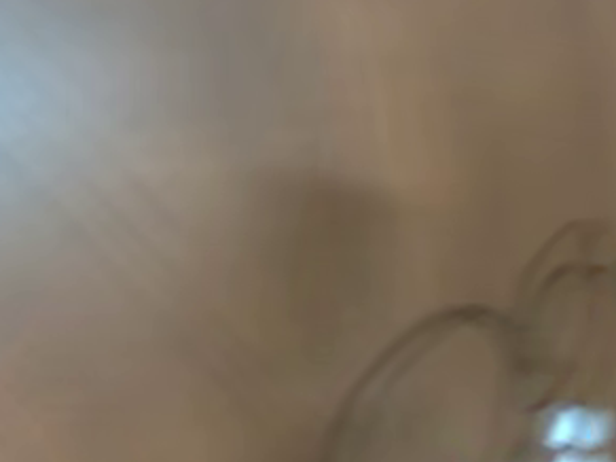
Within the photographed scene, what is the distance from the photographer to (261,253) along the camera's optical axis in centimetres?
38.9

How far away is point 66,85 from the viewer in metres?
0.296

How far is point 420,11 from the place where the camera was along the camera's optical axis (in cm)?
43.9

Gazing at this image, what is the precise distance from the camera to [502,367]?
2.036 feet

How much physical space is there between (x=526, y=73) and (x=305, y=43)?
0.236 metres

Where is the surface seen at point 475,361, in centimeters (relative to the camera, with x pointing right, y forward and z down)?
(14.4, 58.3, 11.2)

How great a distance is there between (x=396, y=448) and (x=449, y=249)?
0.161m

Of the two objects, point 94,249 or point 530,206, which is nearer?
point 94,249

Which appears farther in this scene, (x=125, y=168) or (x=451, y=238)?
(x=451, y=238)

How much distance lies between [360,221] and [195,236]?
126 millimetres

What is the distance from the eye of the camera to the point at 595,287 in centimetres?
72.7

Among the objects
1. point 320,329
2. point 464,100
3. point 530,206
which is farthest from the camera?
point 530,206

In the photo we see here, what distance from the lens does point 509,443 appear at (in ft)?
2.189

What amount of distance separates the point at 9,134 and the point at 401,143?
249 millimetres

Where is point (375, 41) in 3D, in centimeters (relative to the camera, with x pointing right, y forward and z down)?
(4.1, 41.7, -11.2)

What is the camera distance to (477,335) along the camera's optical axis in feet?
1.893

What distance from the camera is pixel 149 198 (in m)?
0.333

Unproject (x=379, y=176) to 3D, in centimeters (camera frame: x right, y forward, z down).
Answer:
(4.6, 44.6, -3.4)

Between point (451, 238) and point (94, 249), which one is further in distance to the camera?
point (451, 238)

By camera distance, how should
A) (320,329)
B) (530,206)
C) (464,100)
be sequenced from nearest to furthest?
(320,329), (464,100), (530,206)

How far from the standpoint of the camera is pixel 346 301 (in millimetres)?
448

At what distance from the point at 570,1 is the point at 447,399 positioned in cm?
33.9

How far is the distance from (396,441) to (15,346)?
320mm
